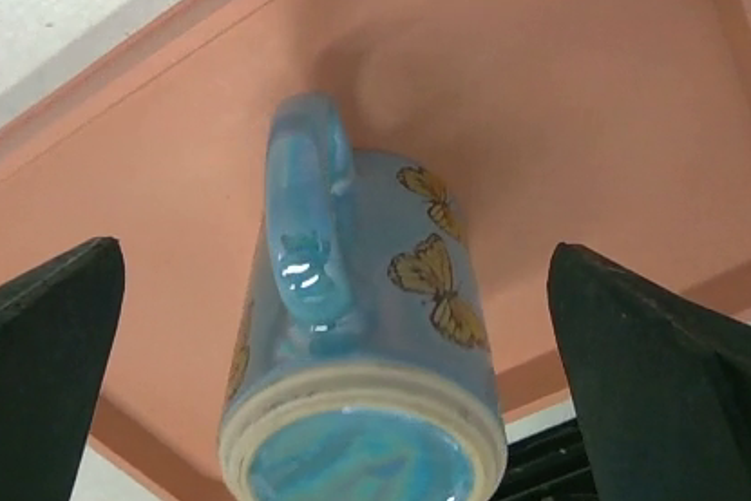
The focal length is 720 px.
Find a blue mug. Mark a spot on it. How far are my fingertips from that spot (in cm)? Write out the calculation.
Where the fingertips would meet: pixel (335, 252), depth: about 14.9 cm
Blue mug: pixel (362, 431), depth: about 19.2 cm
Forward = object depth - fingertip depth = 19.2 - 14.9 = 4.3 cm
Right of the fingertips: about 0.7 cm
Down from the fingertips: about 5.4 cm
Distance = sqrt(forward^2 + right^2 + down^2) = sqrt(4.3^2 + 0.7^2 + 5.4^2) = 6.9 cm
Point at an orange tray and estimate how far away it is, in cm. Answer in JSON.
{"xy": [527, 9], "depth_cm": 24.8}
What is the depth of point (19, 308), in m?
0.101
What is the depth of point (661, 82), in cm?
26.1
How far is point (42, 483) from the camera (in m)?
0.108
